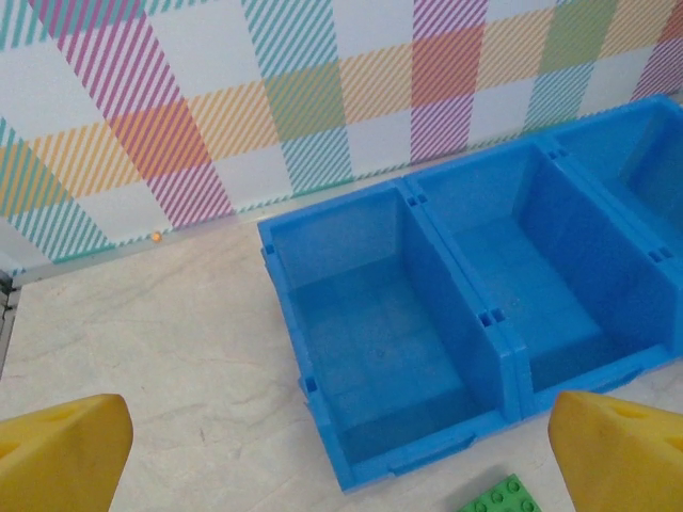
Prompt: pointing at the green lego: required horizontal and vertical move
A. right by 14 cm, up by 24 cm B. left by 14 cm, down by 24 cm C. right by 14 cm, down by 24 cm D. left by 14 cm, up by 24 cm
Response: C

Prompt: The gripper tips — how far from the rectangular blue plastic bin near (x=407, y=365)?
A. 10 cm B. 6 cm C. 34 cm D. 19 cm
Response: C

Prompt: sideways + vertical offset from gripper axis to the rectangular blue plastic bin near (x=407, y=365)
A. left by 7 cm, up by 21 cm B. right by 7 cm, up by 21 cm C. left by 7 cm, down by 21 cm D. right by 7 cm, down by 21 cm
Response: D

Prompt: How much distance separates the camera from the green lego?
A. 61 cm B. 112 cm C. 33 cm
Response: C

